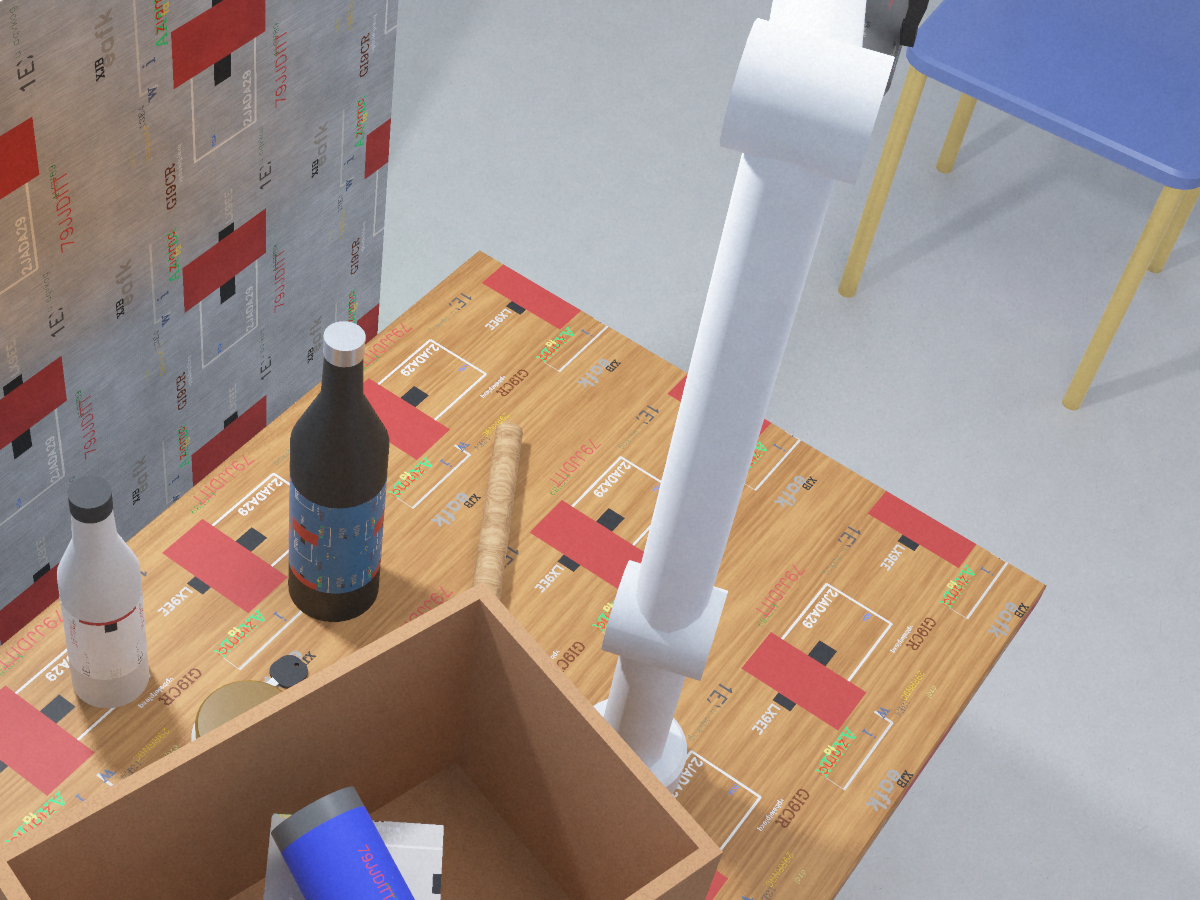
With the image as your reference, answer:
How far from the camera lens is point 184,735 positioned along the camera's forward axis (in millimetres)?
1437

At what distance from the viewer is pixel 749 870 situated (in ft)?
4.68

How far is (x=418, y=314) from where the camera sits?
177.6 cm

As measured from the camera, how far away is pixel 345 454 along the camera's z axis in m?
1.38

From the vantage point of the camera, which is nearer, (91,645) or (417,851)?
(417,851)

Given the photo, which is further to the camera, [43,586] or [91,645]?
[43,586]

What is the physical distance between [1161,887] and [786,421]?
0.82 meters

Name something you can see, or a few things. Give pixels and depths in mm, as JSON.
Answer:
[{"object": "bottle", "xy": [337, 488], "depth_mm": 1397}]

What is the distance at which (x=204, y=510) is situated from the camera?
158.5cm

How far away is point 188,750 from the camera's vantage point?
1.18 meters

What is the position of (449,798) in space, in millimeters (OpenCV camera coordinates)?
(-117, 271, 1429)

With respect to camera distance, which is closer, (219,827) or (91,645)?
(219,827)

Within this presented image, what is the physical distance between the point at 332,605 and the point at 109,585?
22.2 cm

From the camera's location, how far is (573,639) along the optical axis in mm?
1548

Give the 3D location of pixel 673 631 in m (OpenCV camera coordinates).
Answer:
(0.052, 0.128, 1.291)

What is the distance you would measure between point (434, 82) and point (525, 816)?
74.46 inches

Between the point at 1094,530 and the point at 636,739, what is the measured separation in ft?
4.48

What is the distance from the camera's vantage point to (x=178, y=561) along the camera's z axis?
5.072 feet
